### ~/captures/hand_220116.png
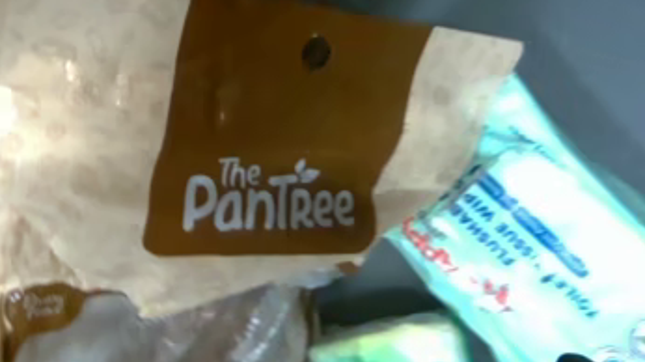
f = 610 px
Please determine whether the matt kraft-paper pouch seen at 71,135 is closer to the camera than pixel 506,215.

Yes.

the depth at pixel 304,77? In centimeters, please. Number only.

15.2

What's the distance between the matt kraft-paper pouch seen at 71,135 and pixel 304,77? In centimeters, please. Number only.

5.8

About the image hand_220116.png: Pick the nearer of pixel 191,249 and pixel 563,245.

pixel 191,249

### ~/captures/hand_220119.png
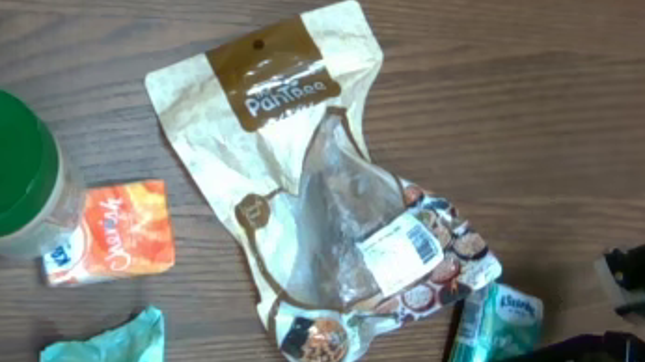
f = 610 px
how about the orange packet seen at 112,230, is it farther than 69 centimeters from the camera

No.

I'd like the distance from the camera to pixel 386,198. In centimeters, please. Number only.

40.7

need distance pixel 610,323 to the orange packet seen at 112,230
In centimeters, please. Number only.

41.1

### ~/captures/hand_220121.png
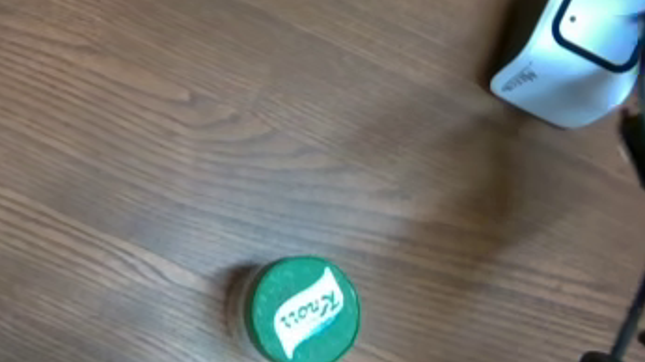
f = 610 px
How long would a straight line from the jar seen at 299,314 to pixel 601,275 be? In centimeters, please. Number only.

29.7

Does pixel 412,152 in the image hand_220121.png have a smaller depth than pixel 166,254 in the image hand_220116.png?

No.

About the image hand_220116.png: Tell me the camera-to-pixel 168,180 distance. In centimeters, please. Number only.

14.1

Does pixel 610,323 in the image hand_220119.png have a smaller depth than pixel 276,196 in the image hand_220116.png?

No.

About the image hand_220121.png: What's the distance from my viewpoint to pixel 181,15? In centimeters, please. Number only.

45.7

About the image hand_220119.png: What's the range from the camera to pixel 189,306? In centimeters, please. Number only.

37.2

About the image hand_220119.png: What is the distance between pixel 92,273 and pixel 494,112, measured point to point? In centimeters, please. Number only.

33.0

